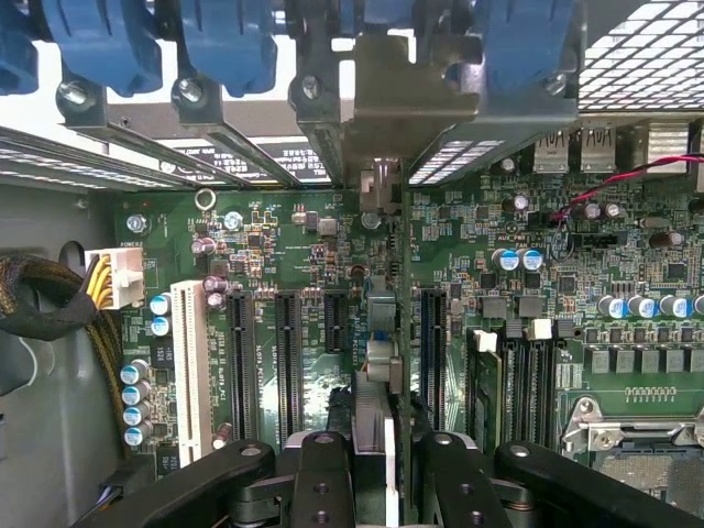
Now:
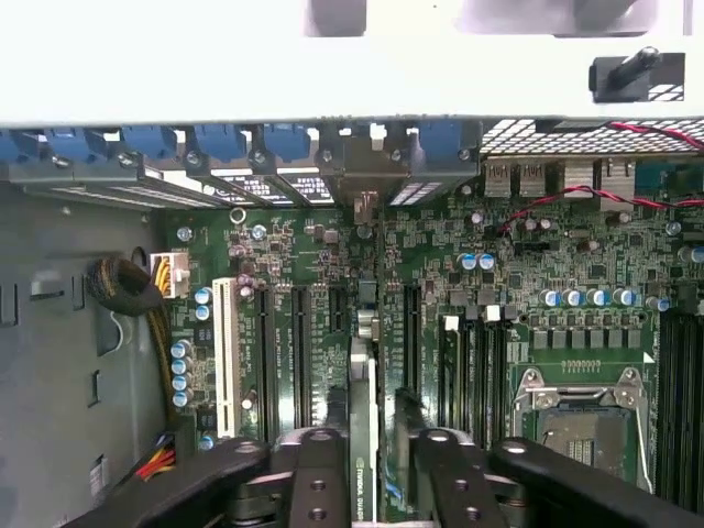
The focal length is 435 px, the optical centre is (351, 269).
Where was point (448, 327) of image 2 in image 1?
[482, 347]
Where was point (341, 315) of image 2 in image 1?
[340, 329]
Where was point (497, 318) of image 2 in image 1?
[548, 336]
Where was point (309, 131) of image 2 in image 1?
[278, 40]
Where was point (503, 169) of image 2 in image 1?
[558, 136]
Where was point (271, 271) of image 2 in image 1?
[249, 271]
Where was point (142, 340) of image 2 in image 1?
[81, 362]
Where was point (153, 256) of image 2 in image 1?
[88, 254]
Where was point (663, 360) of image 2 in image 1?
out of view
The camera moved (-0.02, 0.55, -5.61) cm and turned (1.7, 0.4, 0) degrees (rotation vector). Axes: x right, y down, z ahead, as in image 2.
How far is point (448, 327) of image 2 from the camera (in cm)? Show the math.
In image 1: (482, 347)
Lens distortion: small
With the camera's turn undone = (482, 347) rotated by (-1.7, -0.4, 0) degrees = (479, 360)
Parallax in y = 360 - 327 = 33 px
Pixels from centre = 360 - 269 = 91 px
Depth = (focal length * move down - pixels from centre * move ahead) / parallax = (435 * 0.55 - 91 * (-5.61)) / 33 = (239.25 - (-510.51)) / 33 = 749.76 / 33 = 22.7 cm
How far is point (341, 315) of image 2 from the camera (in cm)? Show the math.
In image 1: (340, 329)
Lens distortion: small
With the camera's turn undone = (340, 329) rotated by (-1.7, -0.4, 0) degrees = (337, 342)
Parallax in y = 342 - 315 = 27 px
Pixels from centre = 342 - 269 = 73 px
Depth = (focal length * move down - pixels from centre * move ahead) / parallax = (435 * 0.55 - 73 * (-5.61)) / 27 = (239.25 - (-409.53)) / 27 = 648.78 / 27 = 24.0 cm
